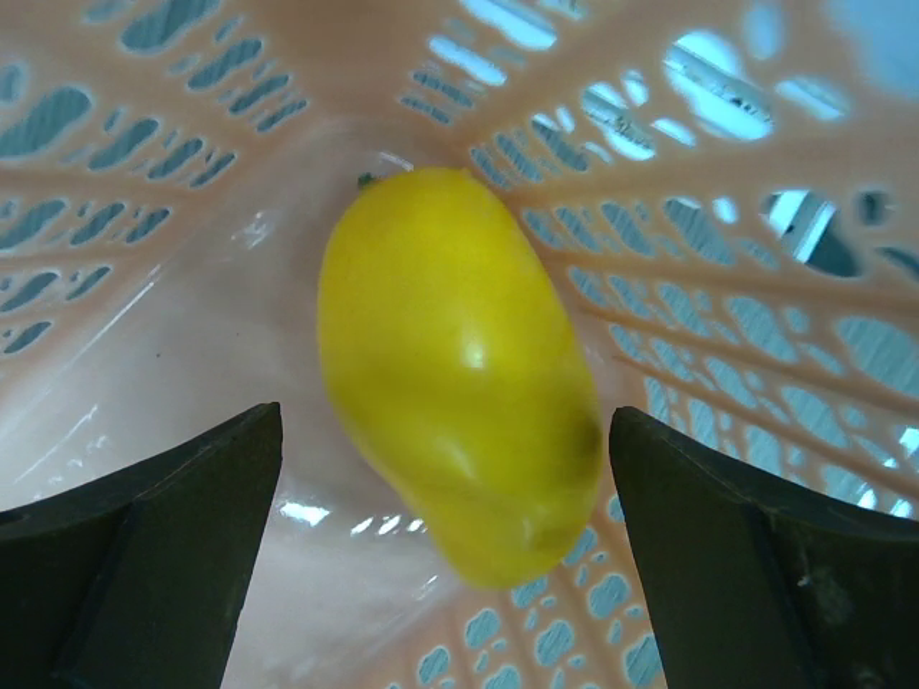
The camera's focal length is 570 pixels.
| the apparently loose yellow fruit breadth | 2.4 in |
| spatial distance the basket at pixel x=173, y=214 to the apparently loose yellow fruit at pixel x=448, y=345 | 3.6 in |
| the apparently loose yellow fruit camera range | 4.8 in |
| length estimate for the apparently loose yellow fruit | 4.0 in |
